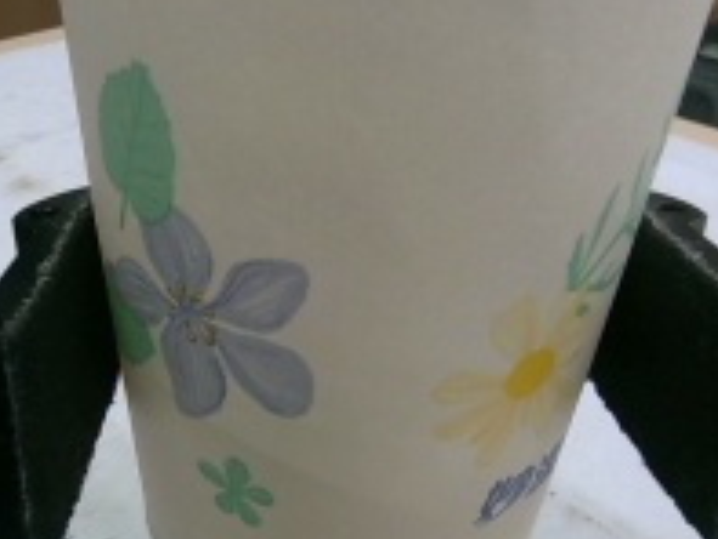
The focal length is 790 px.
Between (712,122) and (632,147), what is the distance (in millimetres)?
1527

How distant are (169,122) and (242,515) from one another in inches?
1.76

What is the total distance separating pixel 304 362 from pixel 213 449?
0.059 feet

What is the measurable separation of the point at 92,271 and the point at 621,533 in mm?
153

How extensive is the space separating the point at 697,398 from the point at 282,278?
0.047 meters

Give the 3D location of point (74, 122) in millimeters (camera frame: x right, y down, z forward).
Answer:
(-145, -75, 392)

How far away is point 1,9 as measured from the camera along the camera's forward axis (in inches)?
64.43

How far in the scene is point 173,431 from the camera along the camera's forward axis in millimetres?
89

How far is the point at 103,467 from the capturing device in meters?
0.201

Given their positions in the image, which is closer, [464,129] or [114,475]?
[464,129]

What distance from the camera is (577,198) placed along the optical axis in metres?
0.074

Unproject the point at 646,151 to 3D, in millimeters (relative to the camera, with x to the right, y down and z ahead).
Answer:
(27, -11, 79)

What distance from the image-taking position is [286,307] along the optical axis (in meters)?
0.073

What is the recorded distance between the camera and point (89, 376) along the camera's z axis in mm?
91

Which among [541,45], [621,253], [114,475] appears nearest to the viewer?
[541,45]

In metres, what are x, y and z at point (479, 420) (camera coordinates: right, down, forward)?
(0.012, 0.016, 0.083)

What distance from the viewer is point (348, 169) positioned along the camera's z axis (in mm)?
66

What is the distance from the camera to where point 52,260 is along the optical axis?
0.275 ft

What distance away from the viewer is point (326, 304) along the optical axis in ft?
0.238

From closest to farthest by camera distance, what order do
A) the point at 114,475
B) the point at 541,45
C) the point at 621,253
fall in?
1. the point at 541,45
2. the point at 621,253
3. the point at 114,475

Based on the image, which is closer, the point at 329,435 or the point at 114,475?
the point at 329,435

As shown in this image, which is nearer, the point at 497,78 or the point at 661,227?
the point at 497,78
